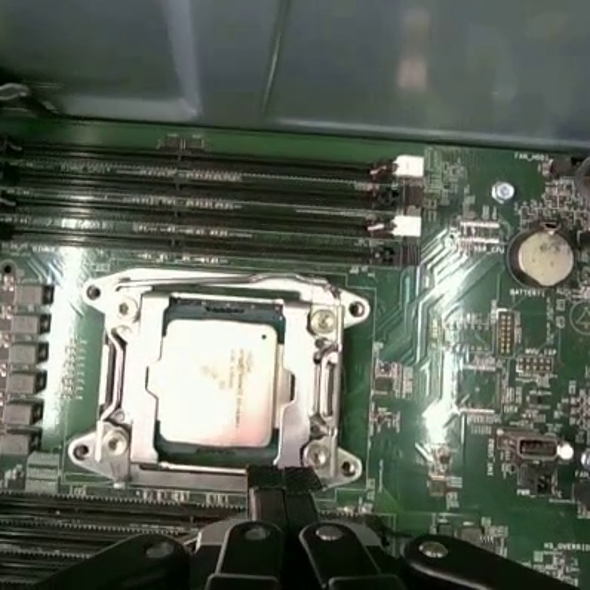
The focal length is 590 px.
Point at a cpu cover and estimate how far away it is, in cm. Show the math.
Position in the image: (323, 375)
Opposite edges: (105, 372), (339, 383)
Size in pixels = √((339 − 105)² + (383 − 372)²) = 234 px
Real size ≈ 8.1 cm
Distance from the camera = focal length × real size / size in pixels = 590 × 8.1 / 234 = 20.4 cm
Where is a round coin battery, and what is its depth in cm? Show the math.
Position in the image: (541, 257)
Opposite edges: (507, 257), (575, 257)
Size in pixels = 575 − 507 = 68 px
Real size ≈ 2.3 cm
Distance from the camera = focal length × real size / size in pixels = 590 × 2.3 / 68 = 20.0 cm
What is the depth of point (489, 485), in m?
0.21
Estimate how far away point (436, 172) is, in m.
0.22
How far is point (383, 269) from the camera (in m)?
0.21
